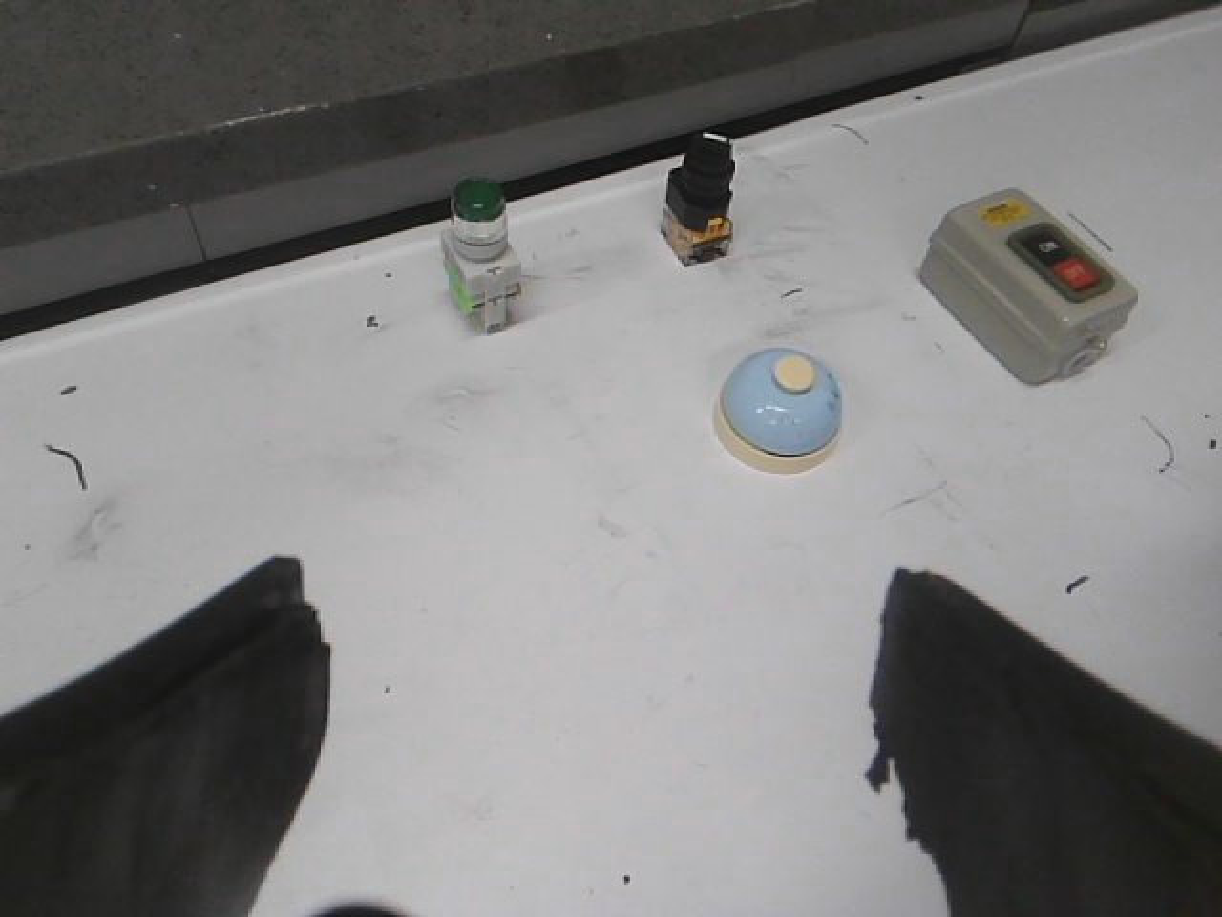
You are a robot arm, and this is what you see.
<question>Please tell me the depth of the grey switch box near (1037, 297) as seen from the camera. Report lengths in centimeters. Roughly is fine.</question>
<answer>48 centimeters.</answer>
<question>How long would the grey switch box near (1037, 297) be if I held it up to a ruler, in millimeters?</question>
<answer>108 millimeters.</answer>
